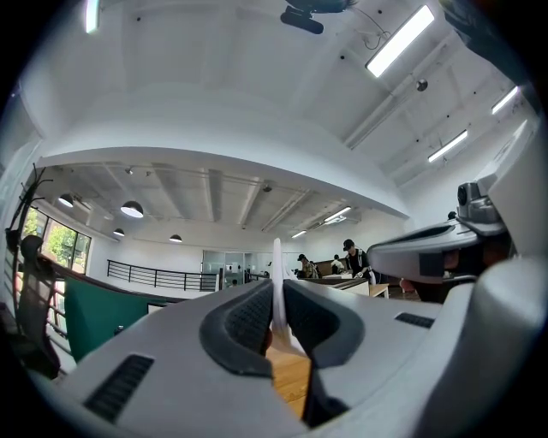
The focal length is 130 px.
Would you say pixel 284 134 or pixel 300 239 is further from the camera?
pixel 300 239

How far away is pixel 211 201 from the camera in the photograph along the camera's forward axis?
164.91 inches

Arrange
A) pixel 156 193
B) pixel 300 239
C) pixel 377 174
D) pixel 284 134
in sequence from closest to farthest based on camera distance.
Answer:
1. pixel 284 134
2. pixel 377 174
3. pixel 156 193
4. pixel 300 239

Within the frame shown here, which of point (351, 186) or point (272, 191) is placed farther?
point (272, 191)

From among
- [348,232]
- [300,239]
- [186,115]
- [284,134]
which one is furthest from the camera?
[300,239]

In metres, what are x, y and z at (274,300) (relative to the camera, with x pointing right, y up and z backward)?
(0.001, -0.071, -0.100)

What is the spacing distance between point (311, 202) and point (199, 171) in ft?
11.430

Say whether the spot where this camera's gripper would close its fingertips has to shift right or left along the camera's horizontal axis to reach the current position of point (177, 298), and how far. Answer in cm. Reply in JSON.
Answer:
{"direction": "left", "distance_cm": 58.0}

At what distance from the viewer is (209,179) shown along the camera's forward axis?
3242mm

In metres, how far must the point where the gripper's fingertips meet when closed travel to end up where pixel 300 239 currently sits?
6.365

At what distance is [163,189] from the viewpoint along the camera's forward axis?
3093mm

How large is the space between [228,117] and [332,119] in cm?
187.0

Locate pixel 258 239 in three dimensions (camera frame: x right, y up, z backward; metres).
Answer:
(-0.672, -0.927, -5.664)

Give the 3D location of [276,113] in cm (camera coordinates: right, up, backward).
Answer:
(6.0, 167.6, -172.1)

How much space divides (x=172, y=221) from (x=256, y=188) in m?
3.946

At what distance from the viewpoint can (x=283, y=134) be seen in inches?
61.04

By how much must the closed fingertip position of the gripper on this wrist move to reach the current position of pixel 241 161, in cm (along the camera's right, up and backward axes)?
(-29.7, 58.2, -100.7)

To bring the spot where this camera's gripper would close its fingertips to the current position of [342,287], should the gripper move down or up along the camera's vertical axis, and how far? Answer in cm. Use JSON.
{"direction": "down", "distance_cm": 54.4}

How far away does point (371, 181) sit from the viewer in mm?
2160

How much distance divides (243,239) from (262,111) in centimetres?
472.4

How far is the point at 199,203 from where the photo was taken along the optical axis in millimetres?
4083

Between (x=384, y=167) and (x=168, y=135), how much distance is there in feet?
14.964

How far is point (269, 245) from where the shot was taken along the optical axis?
5652 millimetres

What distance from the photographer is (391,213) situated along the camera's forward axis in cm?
240.8

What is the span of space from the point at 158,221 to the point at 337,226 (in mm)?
7521

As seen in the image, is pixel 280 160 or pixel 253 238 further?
pixel 253 238

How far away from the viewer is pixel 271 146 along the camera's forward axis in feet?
4.425
